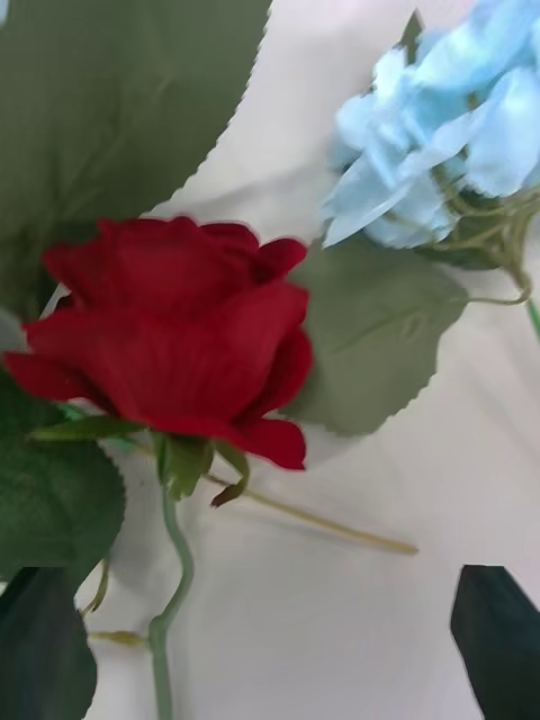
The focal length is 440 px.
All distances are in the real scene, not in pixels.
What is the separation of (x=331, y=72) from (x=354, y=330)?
0.12 m

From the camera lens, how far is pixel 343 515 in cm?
19.9

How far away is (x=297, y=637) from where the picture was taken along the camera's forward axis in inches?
7.58

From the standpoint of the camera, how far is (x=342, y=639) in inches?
7.85

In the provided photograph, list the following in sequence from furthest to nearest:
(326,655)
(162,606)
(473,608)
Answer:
(326,655)
(162,606)
(473,608)

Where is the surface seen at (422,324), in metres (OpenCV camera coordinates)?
(0.072, -0.017, 0.206)

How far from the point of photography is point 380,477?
0.673ft

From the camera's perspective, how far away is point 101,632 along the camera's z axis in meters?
0.17

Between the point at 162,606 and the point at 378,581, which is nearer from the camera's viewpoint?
the point at 162,606

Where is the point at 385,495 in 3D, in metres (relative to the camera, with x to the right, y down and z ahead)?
(0.055, 0.063, 0.206)

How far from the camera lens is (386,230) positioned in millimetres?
177

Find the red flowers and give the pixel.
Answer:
[179,336]

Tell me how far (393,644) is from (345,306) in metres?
0.16

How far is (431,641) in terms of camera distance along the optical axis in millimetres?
214

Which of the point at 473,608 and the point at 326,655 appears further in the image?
the point at 326,655

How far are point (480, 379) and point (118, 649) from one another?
0.20 m

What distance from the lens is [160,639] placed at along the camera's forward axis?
0.571 feet

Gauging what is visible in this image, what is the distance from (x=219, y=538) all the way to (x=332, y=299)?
11.1 cm

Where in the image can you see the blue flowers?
(449, 135)
